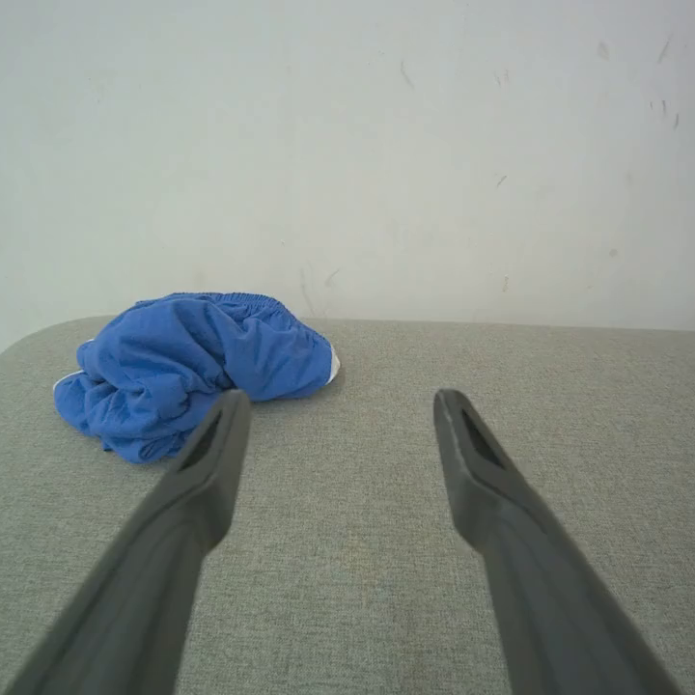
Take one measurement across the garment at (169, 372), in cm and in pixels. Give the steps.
True span ≈ 17.5 cm
Opposite edges: (64, 419), (295, 317)
Span in the image = √((295 − 64)² + (419 − 317)²) = 253 px
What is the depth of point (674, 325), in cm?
63.5
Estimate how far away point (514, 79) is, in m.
0.494
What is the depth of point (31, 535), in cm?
26.3
